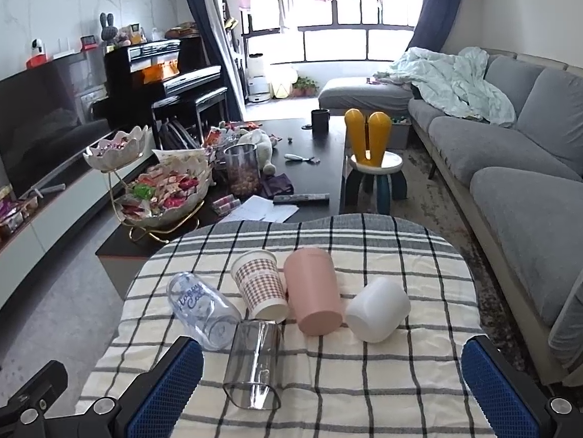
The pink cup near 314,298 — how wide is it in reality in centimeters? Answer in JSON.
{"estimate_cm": 6.6}
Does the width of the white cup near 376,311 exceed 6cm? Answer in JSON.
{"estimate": true}
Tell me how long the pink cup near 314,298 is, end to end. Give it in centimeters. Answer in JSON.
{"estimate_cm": 12.2}
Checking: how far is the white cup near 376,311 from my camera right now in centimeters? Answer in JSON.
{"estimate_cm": 36.7}
